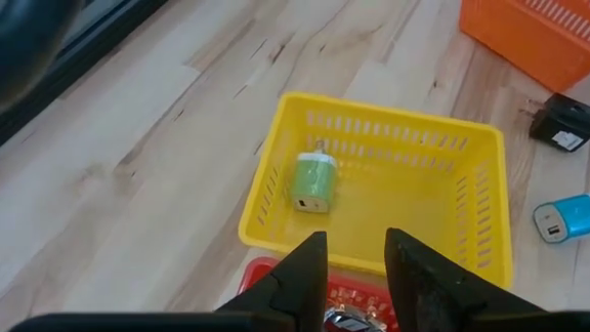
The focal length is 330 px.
### Looking down from my wrist, is the green charger @ x=313, y=181 off to my left? Yes or no?
yes

### Seen from my wrist camera, is the silver watch @ x=349, y=327 above or below my line, and how far in centimeters? Tell me briefly.
Should be 8.6 cm down.

